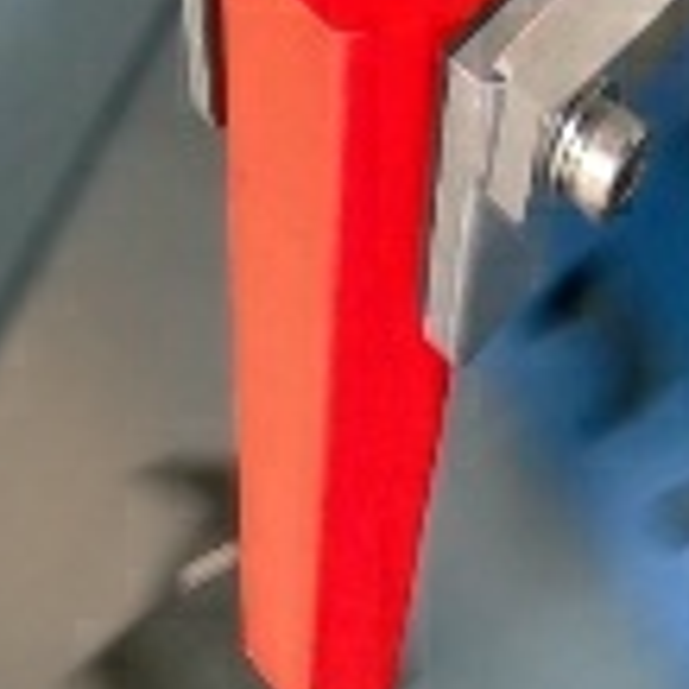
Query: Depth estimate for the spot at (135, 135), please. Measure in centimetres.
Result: 53.4 centimetres, roughly.
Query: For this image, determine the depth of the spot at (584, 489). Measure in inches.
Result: About 15.3 inches.
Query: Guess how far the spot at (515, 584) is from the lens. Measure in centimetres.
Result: Roughly 44.4 centimetres.
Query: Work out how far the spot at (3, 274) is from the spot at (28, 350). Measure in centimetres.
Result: 3.5 centimetres or so.
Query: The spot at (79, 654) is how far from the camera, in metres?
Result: The depth is 0.519 metres.
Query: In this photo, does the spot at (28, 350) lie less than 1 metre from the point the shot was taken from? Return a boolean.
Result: True
